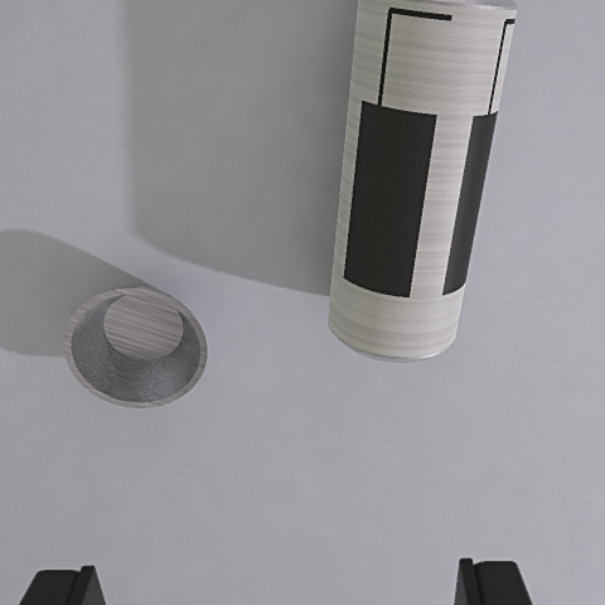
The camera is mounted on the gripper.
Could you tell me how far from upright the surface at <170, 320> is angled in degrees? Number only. 90
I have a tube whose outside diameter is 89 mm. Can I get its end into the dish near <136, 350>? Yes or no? no
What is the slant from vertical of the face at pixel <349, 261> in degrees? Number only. 31
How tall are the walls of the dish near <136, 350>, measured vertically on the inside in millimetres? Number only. 20
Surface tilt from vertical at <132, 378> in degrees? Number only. 25
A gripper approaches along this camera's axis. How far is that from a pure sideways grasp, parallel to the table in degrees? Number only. 63
